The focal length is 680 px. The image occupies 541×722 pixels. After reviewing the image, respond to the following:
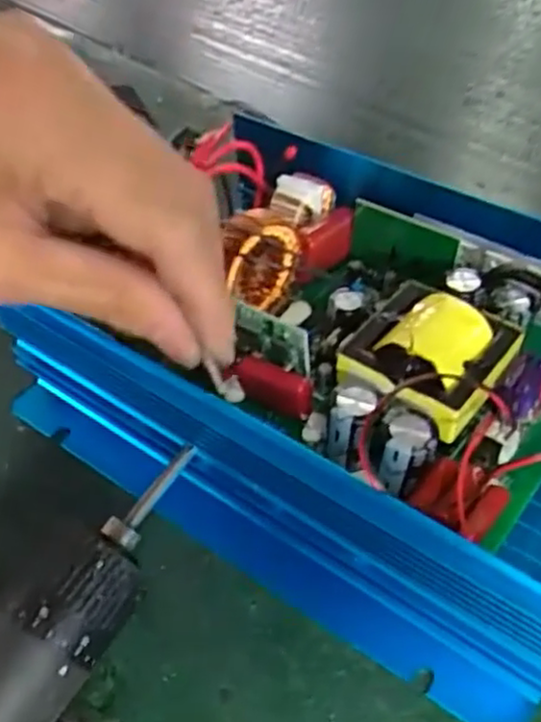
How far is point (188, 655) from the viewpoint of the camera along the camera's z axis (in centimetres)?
19.9

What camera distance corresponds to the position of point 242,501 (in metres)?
0.22

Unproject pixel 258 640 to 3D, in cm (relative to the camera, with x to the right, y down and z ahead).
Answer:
(-0.4, 8.6, 20.0)

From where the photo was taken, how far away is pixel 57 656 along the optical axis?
17.4 cm

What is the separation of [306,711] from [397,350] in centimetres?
11.0

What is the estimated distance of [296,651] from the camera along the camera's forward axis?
0.20 m

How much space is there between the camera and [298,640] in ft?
0.65

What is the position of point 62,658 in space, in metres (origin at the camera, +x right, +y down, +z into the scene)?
(-0.056, 0.079, 0.175)

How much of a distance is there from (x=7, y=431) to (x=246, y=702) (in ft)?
0.47

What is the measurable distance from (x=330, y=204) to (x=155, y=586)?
164 mm

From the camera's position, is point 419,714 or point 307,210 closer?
point 419,714

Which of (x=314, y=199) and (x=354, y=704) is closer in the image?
(x=354, y=704)

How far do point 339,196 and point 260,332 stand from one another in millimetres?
84

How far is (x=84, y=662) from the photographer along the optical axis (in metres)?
0.18

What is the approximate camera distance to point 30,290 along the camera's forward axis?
0.19 meters

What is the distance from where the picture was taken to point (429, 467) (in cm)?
20.0

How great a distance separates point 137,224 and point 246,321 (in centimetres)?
6.1

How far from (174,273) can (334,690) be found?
127 millimetres

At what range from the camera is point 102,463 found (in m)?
0.25

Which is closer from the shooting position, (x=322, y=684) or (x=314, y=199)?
(x=322, y=684)

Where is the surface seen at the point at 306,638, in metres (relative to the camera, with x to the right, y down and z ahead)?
(0.011, 0.084, 0.198)
